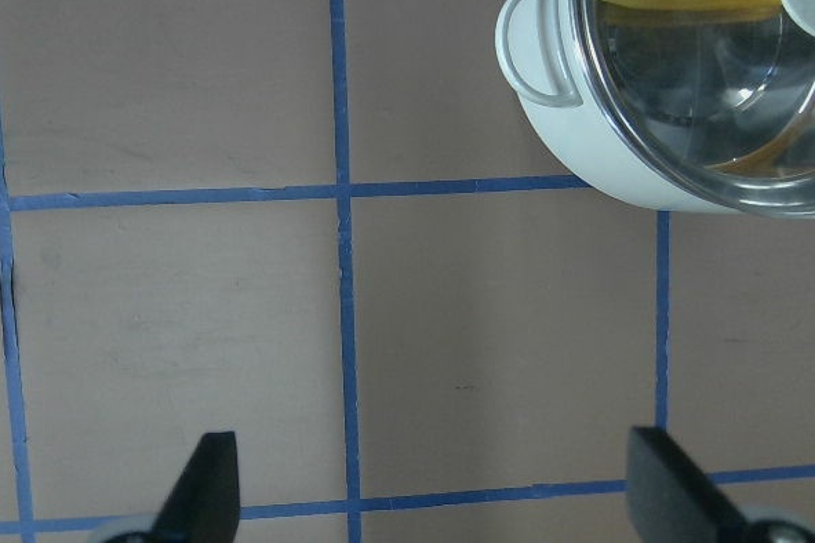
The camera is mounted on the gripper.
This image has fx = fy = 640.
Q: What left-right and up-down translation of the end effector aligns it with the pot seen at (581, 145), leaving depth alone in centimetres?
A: 10.7 cm right / 7.5 cm up.
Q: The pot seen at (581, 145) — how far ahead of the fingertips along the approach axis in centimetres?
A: Roughly 22.2 cm.
